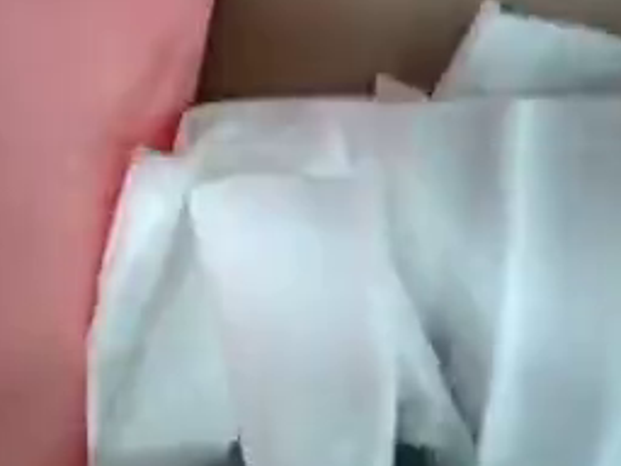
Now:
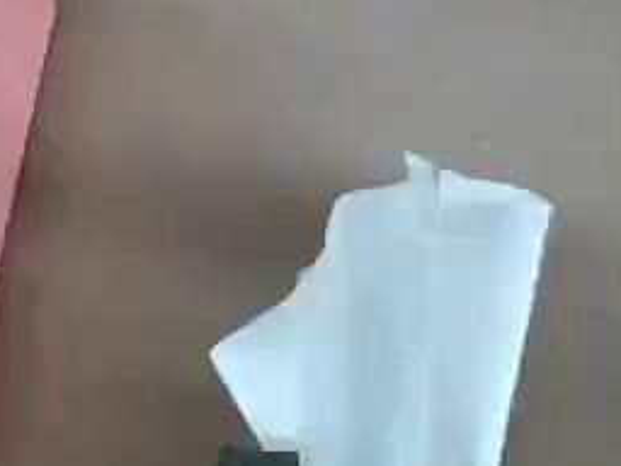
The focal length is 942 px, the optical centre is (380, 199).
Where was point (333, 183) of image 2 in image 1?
out of view
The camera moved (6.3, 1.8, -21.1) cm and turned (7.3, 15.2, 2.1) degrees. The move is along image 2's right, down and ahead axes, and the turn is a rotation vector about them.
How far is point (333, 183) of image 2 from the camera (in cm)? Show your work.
Same point in image 1: out of view, so can't triangulate
Depth ≈ 36.2 cm
